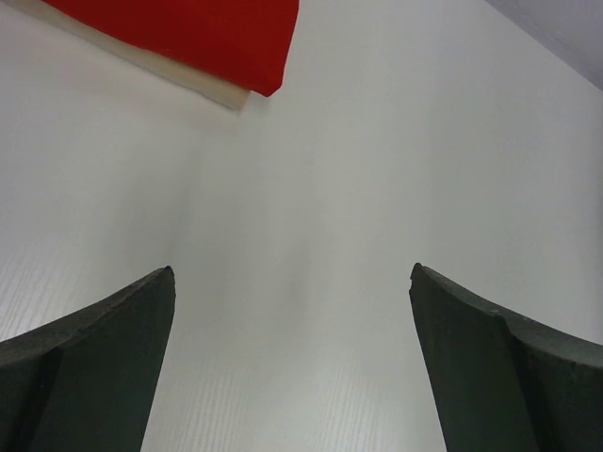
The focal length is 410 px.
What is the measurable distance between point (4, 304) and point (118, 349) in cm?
18.7

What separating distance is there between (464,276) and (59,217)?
0.36 m

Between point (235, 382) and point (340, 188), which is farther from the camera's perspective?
point (340, 188)

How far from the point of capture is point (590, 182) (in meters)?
0.55

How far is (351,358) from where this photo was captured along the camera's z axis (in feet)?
1.10

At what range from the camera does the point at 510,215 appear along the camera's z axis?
0.46 meters

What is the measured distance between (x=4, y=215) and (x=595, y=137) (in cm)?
69.3

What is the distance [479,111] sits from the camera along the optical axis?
466mm

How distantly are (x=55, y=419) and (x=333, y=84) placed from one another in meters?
0.35

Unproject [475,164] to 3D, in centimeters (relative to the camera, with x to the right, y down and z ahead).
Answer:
(19.0, -6.8, 44.7)

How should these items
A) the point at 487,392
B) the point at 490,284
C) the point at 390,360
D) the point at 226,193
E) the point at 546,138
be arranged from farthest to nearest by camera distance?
the point at 546,138 → the point at 490,284 → the point at 390,360 → the point at 226,193 → the point at 487,392

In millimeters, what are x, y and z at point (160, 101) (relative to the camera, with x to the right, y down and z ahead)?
(-104, -92, 299)

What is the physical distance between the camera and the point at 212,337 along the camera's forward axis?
28.6 cm

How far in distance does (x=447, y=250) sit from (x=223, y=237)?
22.7 cm

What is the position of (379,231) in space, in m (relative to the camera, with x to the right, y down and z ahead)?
(0.070, 0.005, 0.370)

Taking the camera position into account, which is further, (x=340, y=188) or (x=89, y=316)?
(x=340, y=188)

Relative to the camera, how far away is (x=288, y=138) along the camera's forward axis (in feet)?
1.13

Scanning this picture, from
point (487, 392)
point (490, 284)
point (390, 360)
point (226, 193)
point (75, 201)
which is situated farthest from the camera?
point (490, 284)

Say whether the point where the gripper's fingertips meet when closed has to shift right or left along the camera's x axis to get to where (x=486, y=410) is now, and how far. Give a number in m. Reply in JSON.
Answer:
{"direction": "right", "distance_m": 0.045}

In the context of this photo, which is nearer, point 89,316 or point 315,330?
point 89,316

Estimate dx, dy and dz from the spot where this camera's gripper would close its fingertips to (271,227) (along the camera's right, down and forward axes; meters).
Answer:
(-0.020, -0.018, 0.173)

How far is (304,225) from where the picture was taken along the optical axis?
33.6 cm

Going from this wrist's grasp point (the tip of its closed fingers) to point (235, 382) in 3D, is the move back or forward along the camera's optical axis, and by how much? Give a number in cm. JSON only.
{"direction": "forward", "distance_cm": 13.9}

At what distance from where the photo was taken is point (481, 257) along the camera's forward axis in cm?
42.6

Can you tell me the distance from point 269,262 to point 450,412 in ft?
0.70

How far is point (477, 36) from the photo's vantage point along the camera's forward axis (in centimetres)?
48.9

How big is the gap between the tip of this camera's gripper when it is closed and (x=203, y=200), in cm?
17.1
